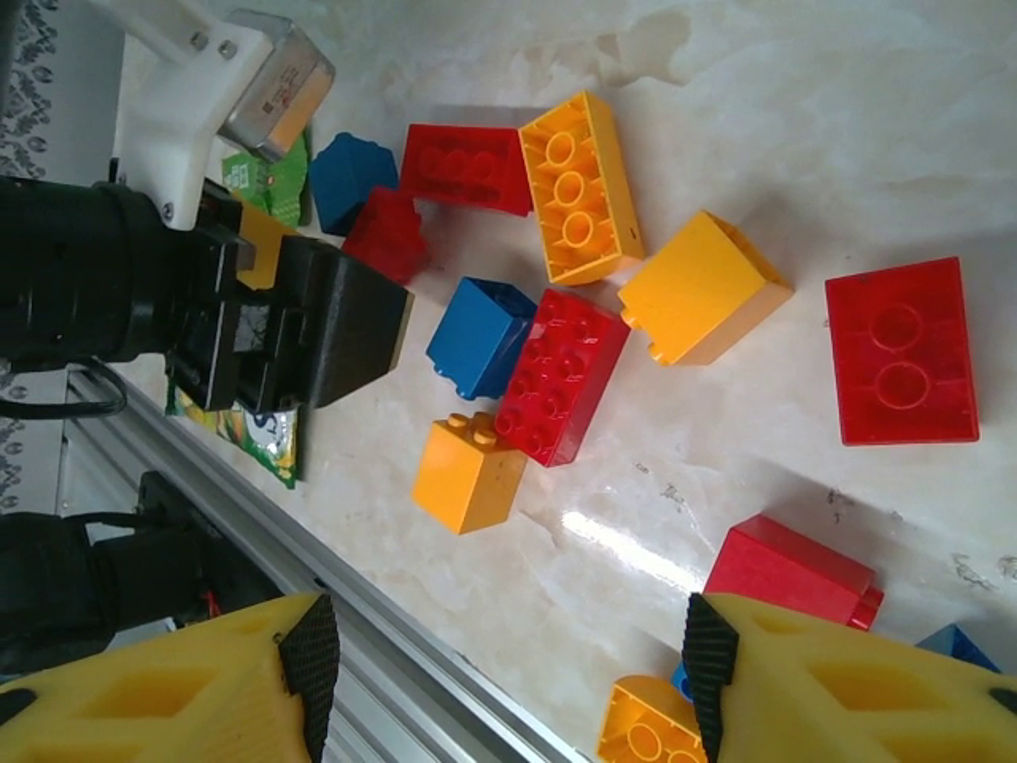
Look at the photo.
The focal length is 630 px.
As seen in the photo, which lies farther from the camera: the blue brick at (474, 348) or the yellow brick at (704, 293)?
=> the blue brick
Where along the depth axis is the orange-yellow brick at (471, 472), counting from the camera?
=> 25.2 cm
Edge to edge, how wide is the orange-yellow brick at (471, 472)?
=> 4.3 cm
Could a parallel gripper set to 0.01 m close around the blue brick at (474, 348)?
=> no
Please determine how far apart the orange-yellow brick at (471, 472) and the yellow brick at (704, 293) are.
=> 11.6 cm
